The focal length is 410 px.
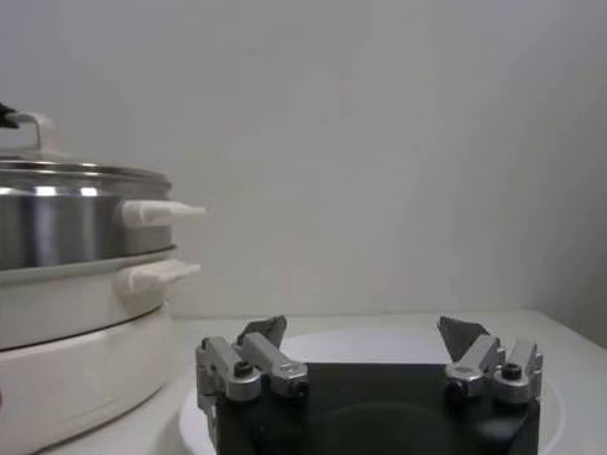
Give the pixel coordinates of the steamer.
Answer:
[45, 228]

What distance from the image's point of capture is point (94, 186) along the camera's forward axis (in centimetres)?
35.8

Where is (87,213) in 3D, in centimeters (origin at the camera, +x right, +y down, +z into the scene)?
(-17.7, -1.2, 35.2)

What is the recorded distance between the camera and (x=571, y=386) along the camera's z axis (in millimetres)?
378

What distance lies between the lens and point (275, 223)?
2.348 ft

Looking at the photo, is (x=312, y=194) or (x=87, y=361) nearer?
(x=87, y=361)

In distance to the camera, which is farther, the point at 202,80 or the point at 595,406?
the point at 202,80

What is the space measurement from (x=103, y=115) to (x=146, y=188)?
1.421ft

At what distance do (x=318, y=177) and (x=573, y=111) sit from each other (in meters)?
0.439

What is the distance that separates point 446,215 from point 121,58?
627 millimetres

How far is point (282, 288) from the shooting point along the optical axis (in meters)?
0.721

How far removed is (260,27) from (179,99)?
186mm

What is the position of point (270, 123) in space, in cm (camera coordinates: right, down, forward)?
(-5.6, -18.1, 71.0)

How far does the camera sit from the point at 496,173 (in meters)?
0.653

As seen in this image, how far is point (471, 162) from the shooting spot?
65.8 centimetres

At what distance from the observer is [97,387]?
35.6cm

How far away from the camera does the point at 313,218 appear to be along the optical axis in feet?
2.314
